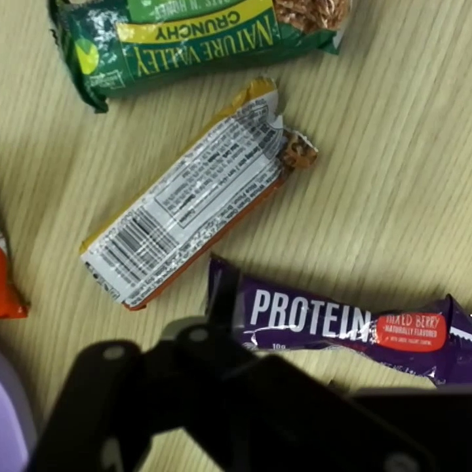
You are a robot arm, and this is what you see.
Input: What's the camera depth reading for the purple protein bar near column 311, row 314 in cm? No need to be exact. Answer in JSON.
Output: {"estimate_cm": 22}
Input: What's the camera depth reading for the silver-and-yellow bar near column 186, row 196 in cm? No need to be exact. Answer in JSON.
Output: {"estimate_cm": 21}
Input: What's the camera depth reading for the green Nature Valley packet in cm? No need to be exact. Answer in JSON.
Output: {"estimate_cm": 20}
Input: Looking at the silver-and-yellow bar near column 186, row 196, how wide is it in cm? No need to be exact. Answer in JSON.
Output: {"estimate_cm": 4}
Input: how long the silver-and-yellow bar near column 186, row 196 in real life
[cm] No need to be exact. Answer in JSON.
Output: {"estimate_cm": 12}
